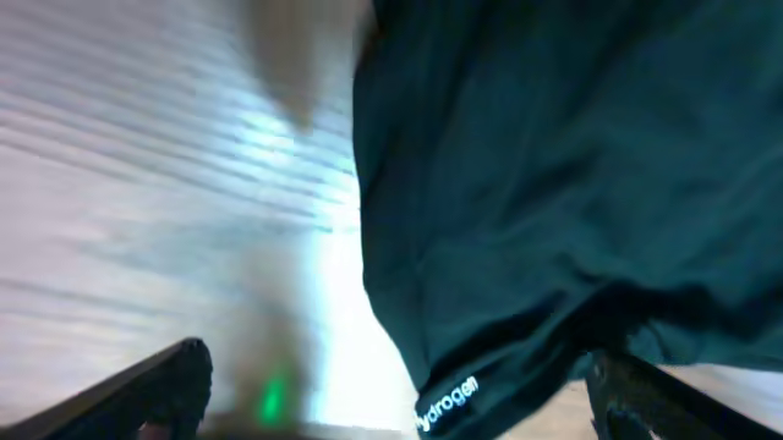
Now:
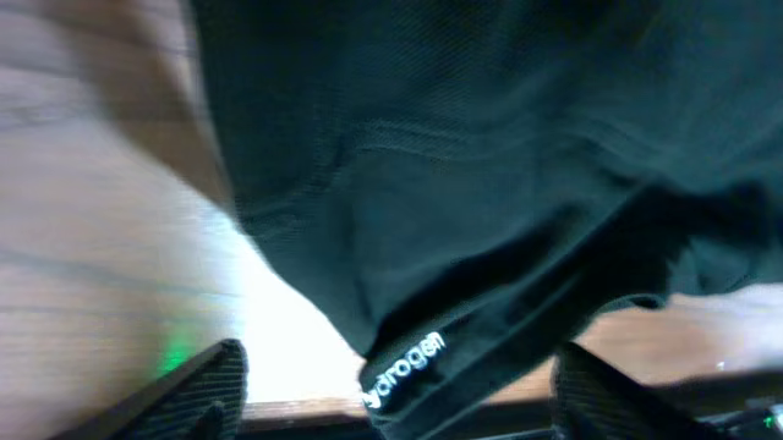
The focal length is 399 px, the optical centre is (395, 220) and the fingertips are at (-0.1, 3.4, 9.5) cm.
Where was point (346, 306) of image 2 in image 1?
[415, 351]
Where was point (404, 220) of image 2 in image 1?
[455, 292]
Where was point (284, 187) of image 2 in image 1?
[390, 269]
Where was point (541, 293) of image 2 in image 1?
[544, 351]
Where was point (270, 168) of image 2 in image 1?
[385, 257]
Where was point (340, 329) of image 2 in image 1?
[409, 369]
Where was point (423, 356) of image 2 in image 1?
[463, 396]
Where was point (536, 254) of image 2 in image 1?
[539, 321]
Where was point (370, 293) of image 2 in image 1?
[429, 342]
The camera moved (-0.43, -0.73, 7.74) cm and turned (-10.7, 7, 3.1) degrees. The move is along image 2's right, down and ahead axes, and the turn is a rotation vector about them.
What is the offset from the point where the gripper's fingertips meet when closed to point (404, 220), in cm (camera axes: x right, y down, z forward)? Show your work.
Match in image 1: (455, 292)
Lens distortion: small
Corrected for the turn = (455, 292) rotated by (10.7, -7, -3.1) degrees = (407, 214)
Disparity in y = 214 - 220 = -6 px, too small to triangulate
Depth by eye ~ 11.3 cm
Right of the camera = (x - centre x) * depth / focal length = (404 - 395) * 11.3 / 399 = 0.3 cm
Down from the camera = (y - centre y) * depth / focal length = (220 - 220) * 11.3 / 399 = 0.0 cm
From the fingertips = (right, down, depth) - fingertips = (0.3, 0.0, 11.3) - (-0.1, 3.4, 9.5) = (0.4, -3.4, 1.8) cm
Between the fingers? no
